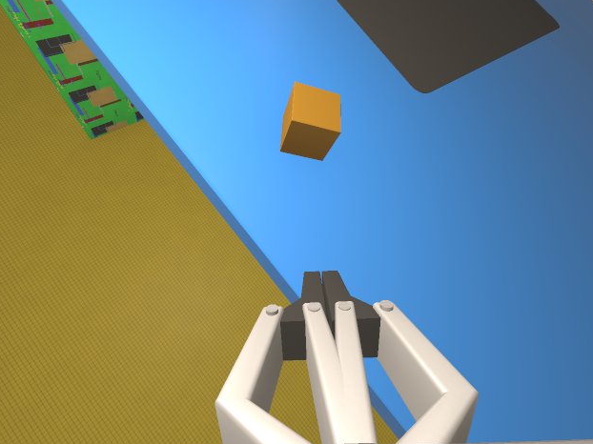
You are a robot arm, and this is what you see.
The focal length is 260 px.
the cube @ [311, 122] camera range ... 174 millimeters.
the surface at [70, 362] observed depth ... 712 millimeters.
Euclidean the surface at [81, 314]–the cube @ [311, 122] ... 927 millimeters.
